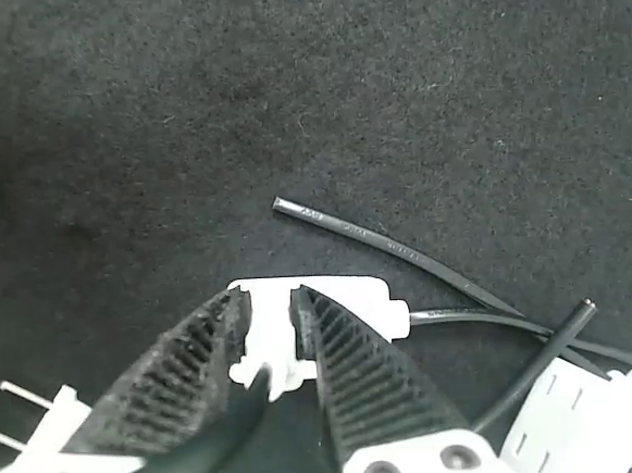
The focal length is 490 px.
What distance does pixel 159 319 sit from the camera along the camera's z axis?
6.14 inches

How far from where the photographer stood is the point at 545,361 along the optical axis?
0.174 meters

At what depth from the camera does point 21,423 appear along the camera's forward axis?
148mm

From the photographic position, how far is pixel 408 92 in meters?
0.173

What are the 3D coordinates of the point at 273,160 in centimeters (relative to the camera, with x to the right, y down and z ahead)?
(-1.4, -2.5, 16.5)

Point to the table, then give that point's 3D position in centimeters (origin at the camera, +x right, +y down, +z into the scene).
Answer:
(455, 90), at (4.9, -5.2, 17.6)

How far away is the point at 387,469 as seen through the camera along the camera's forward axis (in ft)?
0.256

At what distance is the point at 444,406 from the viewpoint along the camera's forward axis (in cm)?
9.0

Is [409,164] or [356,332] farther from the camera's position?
[409,164]

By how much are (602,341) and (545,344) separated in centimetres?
2.2

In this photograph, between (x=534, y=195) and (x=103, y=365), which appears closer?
(x=103, y=365)

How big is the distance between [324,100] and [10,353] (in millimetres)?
127

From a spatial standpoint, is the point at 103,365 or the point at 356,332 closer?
the point at 356,332

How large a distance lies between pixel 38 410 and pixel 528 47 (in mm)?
204

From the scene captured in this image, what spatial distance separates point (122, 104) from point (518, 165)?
0.449ft

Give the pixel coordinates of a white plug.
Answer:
[359, 295]

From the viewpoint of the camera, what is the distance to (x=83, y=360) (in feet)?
0.498

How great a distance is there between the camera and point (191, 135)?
0.527 feet

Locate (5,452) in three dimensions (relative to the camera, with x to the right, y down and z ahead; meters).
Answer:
(-0.093, 0.065, 0.147)
